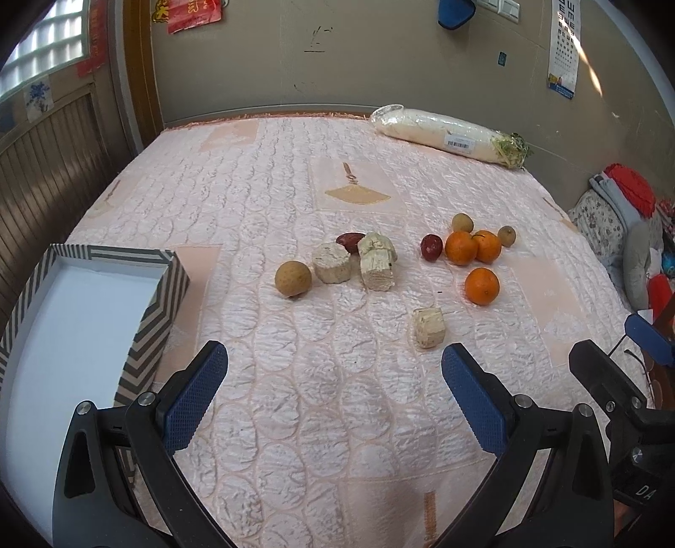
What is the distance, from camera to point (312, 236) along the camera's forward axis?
0.243 meters

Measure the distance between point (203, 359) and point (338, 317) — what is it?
115 mm

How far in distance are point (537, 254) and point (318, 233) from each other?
273 millimetres

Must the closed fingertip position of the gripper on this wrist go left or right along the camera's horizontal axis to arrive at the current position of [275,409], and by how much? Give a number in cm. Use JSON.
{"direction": "left", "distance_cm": 3.5}

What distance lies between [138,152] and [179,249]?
592mm

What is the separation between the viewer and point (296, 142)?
1.280 ft

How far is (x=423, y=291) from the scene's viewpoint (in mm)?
210

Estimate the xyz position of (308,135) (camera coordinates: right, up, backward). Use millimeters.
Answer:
(-45, 249, -414)

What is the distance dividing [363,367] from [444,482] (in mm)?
99

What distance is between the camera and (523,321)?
0.192 meters

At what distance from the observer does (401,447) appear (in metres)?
0.130

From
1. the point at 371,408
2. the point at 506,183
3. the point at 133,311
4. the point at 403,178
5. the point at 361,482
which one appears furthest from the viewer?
the point at 506,183

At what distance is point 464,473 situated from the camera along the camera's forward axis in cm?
11.5

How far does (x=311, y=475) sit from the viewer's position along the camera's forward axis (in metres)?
0.118

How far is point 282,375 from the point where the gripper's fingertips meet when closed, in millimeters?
52

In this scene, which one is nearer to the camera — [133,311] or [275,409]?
[275,409]

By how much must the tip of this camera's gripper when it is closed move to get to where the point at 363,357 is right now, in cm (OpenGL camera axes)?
(2.1, -2.1, -4.0)

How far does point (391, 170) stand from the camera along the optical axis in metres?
0.347

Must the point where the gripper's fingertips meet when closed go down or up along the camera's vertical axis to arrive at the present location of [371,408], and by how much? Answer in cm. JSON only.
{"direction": "down", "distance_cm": 4.8}

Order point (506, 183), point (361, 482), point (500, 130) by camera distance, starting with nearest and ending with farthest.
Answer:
point (361, 482), point (506, 183), point (500, 130)

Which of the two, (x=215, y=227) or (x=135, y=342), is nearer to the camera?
(x=135, y=342)

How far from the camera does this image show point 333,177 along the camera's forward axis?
0.319m

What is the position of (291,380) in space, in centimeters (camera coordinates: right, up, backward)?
(-2.7, -6.8, -15.6)

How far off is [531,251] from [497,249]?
9.2 cm

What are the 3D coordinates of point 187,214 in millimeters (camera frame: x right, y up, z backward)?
(-166, 69, -257)

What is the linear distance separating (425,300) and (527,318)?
11.1 cm
